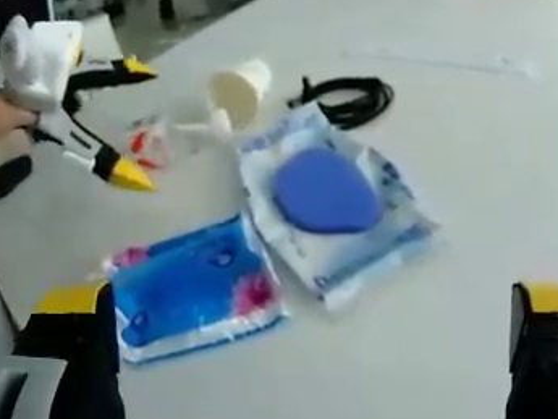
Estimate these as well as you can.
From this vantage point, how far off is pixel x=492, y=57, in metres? 0.40 m
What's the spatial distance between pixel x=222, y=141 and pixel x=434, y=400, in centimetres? 33 cm
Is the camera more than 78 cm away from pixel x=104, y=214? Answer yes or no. no
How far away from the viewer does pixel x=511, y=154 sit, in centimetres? 27 cm
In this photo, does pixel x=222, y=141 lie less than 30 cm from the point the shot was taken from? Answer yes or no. no
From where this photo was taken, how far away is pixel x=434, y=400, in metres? 0.16 m
